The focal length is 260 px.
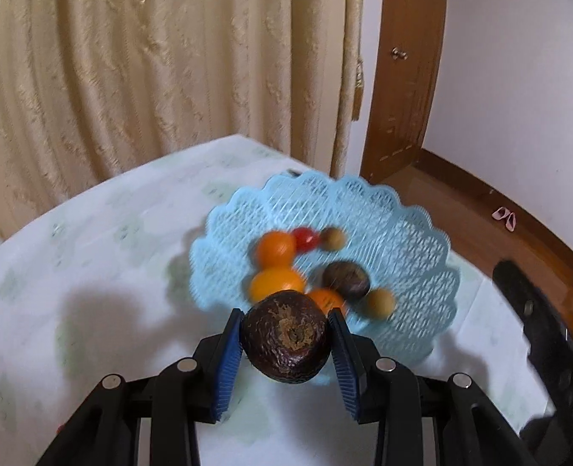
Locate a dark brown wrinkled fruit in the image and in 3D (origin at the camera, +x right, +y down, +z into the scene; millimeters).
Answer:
(287, 336), at (0, 41, 99)

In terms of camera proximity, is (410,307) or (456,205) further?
(456,205)

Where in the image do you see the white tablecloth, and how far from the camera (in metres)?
(119, 265), 0.245 metres

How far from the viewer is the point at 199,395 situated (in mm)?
63

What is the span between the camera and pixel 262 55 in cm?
62.8

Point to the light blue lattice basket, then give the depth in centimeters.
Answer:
[408, 240], 23.6 centimeters

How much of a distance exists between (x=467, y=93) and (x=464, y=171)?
0.70 meters

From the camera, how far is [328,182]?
0.28m

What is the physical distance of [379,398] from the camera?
62 millimetres

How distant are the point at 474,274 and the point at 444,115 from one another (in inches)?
86.57

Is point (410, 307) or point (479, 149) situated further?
point (479, 149)

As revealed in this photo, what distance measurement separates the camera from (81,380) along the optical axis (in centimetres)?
14.6

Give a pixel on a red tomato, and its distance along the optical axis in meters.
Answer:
[306, 238], 0.248 meters

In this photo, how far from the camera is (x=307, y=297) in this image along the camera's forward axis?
11.5 cm

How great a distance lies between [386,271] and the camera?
0.781 ft

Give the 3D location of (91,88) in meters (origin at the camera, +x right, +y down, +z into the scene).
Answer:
(-0.378, -0.289, 0.343)

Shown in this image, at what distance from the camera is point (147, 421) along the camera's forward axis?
0.13m

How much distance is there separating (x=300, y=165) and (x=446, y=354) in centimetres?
33.6

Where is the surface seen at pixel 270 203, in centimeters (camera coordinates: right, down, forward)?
(-1.6, -3.0, 26.7)

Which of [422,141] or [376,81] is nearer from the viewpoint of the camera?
[376,81]

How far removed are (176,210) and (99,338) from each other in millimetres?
187
